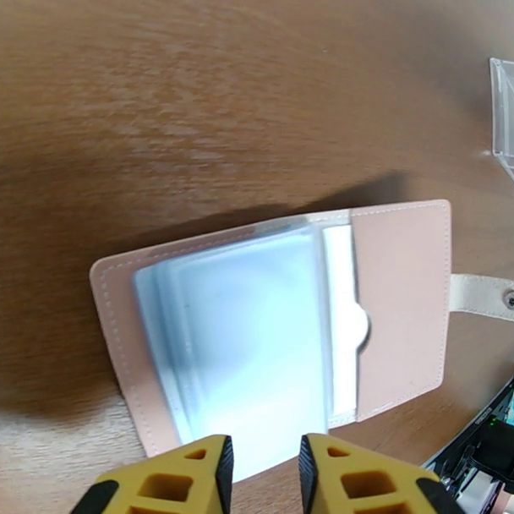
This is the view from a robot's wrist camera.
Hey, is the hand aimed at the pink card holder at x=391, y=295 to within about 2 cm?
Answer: Nope
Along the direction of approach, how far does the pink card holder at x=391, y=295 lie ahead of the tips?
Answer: ~2.7 in
